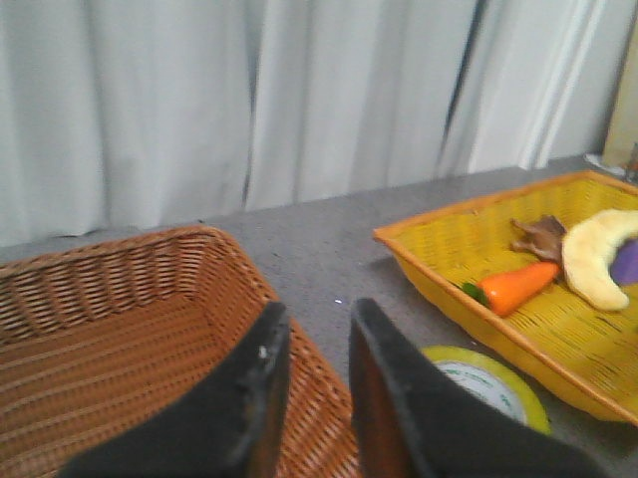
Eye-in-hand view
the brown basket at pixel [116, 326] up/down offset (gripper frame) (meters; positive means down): 0.163
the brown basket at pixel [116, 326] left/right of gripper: left
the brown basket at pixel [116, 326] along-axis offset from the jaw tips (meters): 0.271
